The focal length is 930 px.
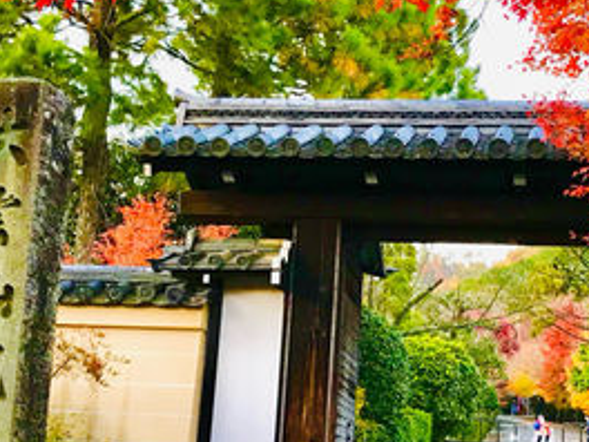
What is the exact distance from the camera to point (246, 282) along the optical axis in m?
8.00

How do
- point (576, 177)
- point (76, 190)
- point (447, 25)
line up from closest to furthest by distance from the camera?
1. point (447, 25)
2. point (576, 177)
3. point (76, 190)

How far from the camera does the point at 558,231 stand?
7672 mm

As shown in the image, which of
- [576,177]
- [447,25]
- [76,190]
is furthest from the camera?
[76,190]

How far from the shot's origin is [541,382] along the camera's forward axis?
4444 centimetres

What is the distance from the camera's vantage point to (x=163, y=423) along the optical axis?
764 centimetres

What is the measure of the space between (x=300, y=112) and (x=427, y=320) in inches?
840

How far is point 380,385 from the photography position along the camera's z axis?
684 inches

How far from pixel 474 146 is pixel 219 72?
331 inches

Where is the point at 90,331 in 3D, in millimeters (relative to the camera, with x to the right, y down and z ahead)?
(-1636, 896, 7754)

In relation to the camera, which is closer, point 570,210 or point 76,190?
point 570,210

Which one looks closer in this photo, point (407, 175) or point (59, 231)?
point (59, 231)

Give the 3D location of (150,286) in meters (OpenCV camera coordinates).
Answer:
(-1.18, 0.55, 7.89)

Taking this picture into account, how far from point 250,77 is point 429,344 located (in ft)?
39.3

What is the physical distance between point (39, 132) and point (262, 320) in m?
3.69

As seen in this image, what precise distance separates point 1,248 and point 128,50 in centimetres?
1146

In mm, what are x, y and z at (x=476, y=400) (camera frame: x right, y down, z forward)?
(5967, 5880, 29962)

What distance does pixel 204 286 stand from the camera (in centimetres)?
794

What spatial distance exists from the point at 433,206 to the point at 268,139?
4.96 ft

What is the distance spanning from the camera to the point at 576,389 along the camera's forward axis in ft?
109

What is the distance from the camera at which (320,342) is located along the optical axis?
783 centimetres

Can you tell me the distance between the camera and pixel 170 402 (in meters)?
7.68
